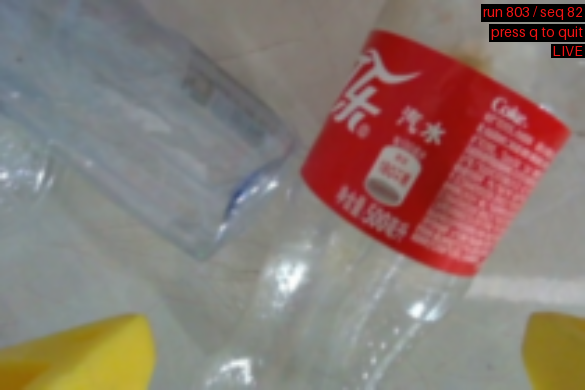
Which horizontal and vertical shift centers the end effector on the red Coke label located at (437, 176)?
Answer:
23 millimetres right and 30 millimetres up in the gripper frame.
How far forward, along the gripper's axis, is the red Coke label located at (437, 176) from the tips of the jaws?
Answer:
About 20 millimetres.
